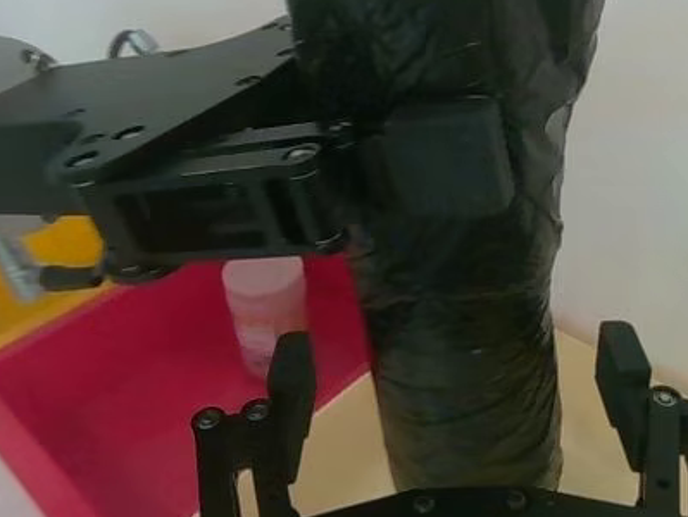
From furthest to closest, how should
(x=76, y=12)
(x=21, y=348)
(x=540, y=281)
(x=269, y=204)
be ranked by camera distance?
(x=76, y=12), (x=21, y=348), (x=540, y=281), (x=269, y=204)

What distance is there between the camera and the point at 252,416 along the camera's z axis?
15.2 cm

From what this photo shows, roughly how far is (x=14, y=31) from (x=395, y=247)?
2.623 feet

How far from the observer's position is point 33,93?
18.0cm

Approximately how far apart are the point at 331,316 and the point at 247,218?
15.40 inches

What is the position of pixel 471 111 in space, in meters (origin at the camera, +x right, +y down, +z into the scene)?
(0.020, -0.023, 0.103)

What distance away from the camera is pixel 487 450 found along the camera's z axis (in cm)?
15.4

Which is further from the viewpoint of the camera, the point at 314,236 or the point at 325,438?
the point at 325,438

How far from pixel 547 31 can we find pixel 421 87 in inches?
0.88

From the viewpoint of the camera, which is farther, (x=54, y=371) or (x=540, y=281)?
(x=54, y=371)

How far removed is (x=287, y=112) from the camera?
5.58 inches

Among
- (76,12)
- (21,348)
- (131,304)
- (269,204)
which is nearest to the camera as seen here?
(269,204)

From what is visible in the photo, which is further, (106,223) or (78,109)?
(78,109)

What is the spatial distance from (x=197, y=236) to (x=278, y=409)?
49 mm

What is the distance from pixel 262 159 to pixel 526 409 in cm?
8.4

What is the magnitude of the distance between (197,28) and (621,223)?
1.178 ft

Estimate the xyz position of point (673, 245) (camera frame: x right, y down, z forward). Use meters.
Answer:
(0.163, -0.006, 0.319)

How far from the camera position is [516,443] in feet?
0.506

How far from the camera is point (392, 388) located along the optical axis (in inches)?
6.05

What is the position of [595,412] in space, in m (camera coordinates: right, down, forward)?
(0.142, 0.087, 0.376)

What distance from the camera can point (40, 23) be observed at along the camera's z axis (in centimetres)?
72.2

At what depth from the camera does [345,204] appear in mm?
117

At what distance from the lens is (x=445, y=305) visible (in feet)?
0.437
